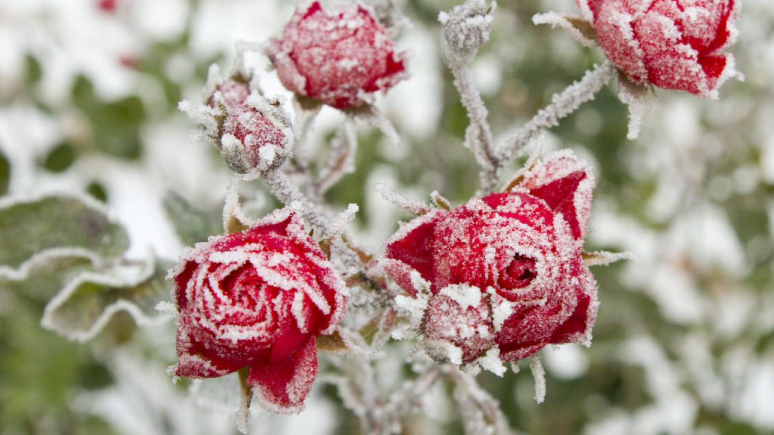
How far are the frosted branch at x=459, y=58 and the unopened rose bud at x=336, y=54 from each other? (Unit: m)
Approximately 0.026 m
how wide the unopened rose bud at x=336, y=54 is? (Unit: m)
Approximately 0.028 m
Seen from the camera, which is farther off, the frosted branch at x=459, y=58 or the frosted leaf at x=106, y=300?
The frosted leaf
